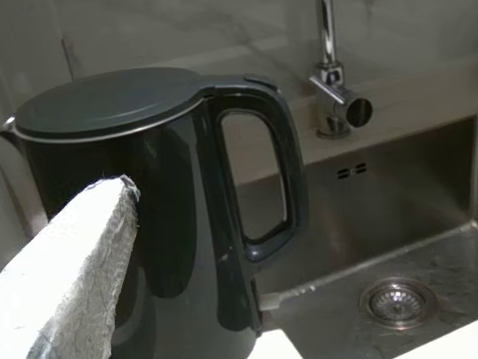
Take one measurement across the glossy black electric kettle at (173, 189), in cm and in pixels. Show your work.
Actual size ≈ 23.9 cm
Edge pixels: (122, 70), (246, 358)
Size in the image = sqrt((246 - 122)^2 + (358 - 70)^2) = 314 px
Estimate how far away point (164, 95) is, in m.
0.36
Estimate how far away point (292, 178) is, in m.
0.42
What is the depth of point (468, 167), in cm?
94.2
